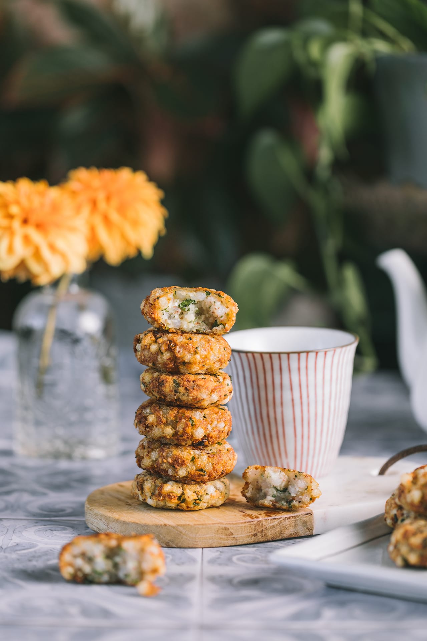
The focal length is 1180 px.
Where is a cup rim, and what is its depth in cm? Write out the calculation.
Pixel: (299, 351)
Opposite edges: (230, 345), (359, 339)
Size in pixels = √((359 - 230)² + (345 - 339)²) = 129 px
Actual size ≈ 8.3 cm
Depth = focal length × actual size / size in pixels = 1180 × 8.3 / 129 = 75.9 cm
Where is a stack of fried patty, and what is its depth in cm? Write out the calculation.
Pixel: (183, 399)
Opposite edges: (181, 508), (187, 289)
Size in pixels = √((187 - 181)² + (508 - 289)²) = 219 px
Actual size ≈ 12.7 cm
Depth = focal length × actual size / size in pixels = 1180 × 12.7 / 219 = 68.4 cm
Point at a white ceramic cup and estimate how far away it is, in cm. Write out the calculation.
Pixel: (292, 395)
Opposite edges: (291, 327), (292, 468)
Size in pixels = √((292 - 291)² + (468 - 327)²) = 141 px
Actual size ≈ 8.9 cm
Depth = focal length × actual size / size in pixels = 1180 × 8.9 / 141 = 74.5 cm
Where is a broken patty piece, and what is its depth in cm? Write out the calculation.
Pixel: (114, 560)
Opposite edges: (60, 556), (165, 565)
Size in pixels = √((165 - 60)² + (565 - 556)²) = 105 px
Actual size ≈ 5.5 cm
Depth = focal length × actual size / size in pixels = 1180 × 5.5 / 105 = 61.8 cm
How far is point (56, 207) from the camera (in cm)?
83.6
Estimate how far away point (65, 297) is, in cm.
90.3
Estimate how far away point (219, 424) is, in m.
0.68
